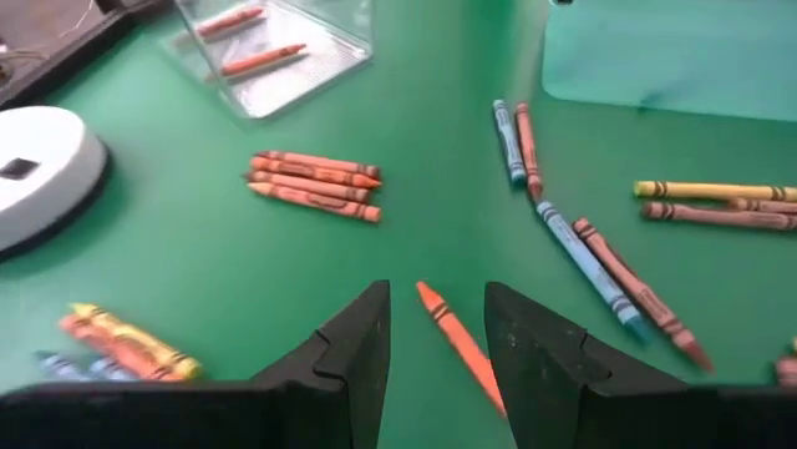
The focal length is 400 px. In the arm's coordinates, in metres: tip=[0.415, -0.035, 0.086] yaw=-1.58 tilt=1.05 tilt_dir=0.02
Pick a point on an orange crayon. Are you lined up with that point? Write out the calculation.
Orange crayon: pixel (460, 339)
Where the gripper would land if lowered vertically: (437, 402)
Gap right in the image ≈ 0.012 m
Gap up in the image ≈ 0.025 m
Image right, in the arm's axes = (cos(yaw), sin(yaw)) = (cos(-1.58), sin(-1.58)) = (-0.009, -1.000)
Image up, in the arm's axes = (-sin(yaw), cos(yaw)) = (1.000, -0.009)
Move = gap right * image right + gap up * image up = 0.012 * (-0.009, -1.000) + 0.025 * (1.000, -0.009) = (0.025, -0.012) m
New position = tip + move = (0.415, -0.035) + (0.025, -0.012) = (0.440, -0.047) m
Distance to move = sqrt(0.025^2 + (-0.012)^2) = 0.028 m
Lined up (within 0.02 m)? 0.028 >= 0.02, so no
